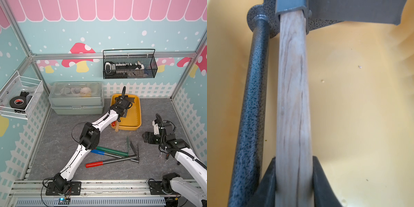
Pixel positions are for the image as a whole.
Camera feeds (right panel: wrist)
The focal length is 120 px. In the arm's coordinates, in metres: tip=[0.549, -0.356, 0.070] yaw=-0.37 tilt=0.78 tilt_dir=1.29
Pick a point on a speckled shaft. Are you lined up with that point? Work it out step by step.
Speckled shaft: at (252, 100)
Going straight down, the gripper lands at: (293, 166)
Gap right in the image ≈ -0.033 m
Gap up in the image ≈ 0.050 m
Image right, in the arm's axes = (cos(yaw), sin(yaw)) = (cos(-0.37), sin(-0.37)) = (0.932, -0.362)
Image up, in the arm's axes = (-sin(yaw), cos(yaw)) = (0.362, 0.932)
Move = gap right × image right + gap up × image up = -0.033 × (0.932, -0.362) + 0.050 × (0.362, 0.932) = (-0.013, 0.059) m
Goal = tip + move = (0.549, -0.356) + (-0.013, 0.059) = (0.536, -0.297) m
Distance to move = √((-0.013)² + 0.059²) = 0.060 m
Lined up (within 0.02 m)? 0.060 ≥ 0.02, so no
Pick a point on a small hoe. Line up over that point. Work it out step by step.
Small hoe: at (293, 89)
Going straight down, the gripper lands at: (293, 166)
Gap right in the image ≈ 0.002 m
Gap up in the image ≈ 0.050 m
Image right, in the arm's axes = (cos(yaw), sin(yaw)) = (cos(-0.37), sin(-0.37)) = (0.932, -0.362)
Image up, in the arm's axes = (-sin(yaw), cos(yaw)) = (0.362, 0.932)
Move = gap right × image right + gap up × image up = 0.002 × (0.932, -0.362) + 0.050 × (0.362, 0.932) = (0.020, 0.046) m
Goal = tip + move = (0.549, -0.356) + (0.020, 0.046) = (0.569, -0.310) m
Distance to move = √(0.020² + 0.046²) = 0.050 m
Lined up already (within 0.02 m)? 0.050 ≥ 0.02, so no
